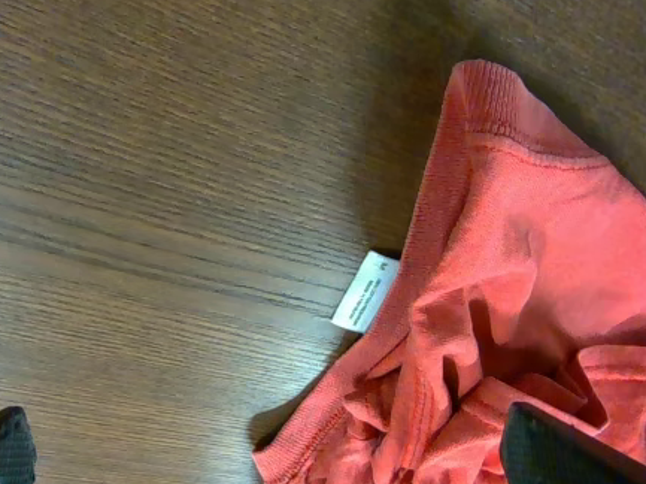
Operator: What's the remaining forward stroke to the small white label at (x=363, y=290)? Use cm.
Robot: 9.1 cm
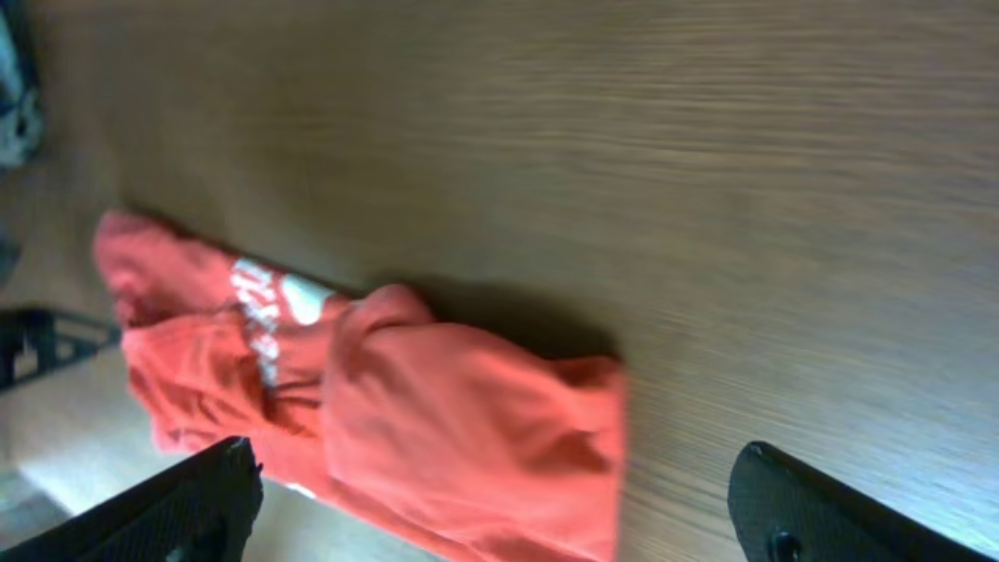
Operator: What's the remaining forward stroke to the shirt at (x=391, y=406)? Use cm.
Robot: 17.8 cm
